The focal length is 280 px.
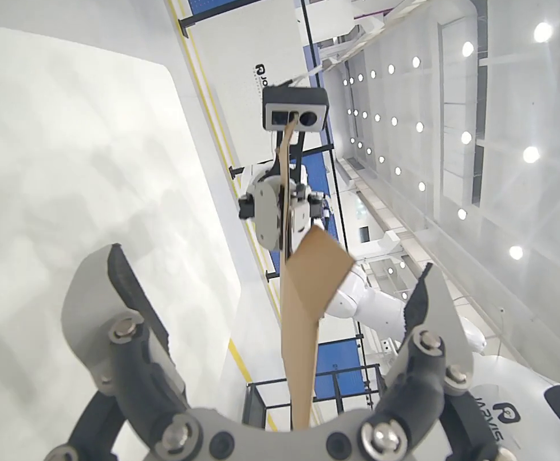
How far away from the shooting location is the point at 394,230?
6302 mm

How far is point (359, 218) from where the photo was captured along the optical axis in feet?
21.147

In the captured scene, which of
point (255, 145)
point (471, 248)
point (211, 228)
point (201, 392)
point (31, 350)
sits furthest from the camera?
point (471, 248)

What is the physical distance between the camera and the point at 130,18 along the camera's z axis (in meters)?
1.771

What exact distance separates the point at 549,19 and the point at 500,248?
9.758ft

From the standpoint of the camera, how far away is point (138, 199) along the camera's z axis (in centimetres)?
40.5

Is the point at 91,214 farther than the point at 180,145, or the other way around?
the point at 180,145

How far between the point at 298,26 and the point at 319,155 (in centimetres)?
117.3

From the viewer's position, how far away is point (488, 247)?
4396 mm

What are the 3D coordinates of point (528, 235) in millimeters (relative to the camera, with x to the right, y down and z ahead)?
(3402, 52, 3560)

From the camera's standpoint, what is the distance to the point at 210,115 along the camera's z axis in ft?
9.443

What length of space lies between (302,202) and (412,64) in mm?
6354

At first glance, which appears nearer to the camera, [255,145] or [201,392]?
[201,392]

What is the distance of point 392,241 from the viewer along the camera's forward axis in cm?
607.1

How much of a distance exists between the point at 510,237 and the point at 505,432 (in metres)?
4.768

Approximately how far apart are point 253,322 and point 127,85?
2.630 metres

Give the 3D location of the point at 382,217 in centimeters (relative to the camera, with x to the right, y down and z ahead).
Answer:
(240.6, -30.1, 641.4)

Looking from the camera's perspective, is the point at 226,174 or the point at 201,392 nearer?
the point at 201,392

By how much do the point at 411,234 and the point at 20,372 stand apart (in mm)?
6842

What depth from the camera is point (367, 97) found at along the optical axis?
21.548 feet

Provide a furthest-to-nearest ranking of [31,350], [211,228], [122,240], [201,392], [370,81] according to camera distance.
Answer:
[370,81] > [211,228] > [201,392] > [122,240] > [31,350]

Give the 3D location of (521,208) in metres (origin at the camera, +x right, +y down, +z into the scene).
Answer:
(3.312, -0.316, 3.603)

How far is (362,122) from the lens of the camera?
6761 mm
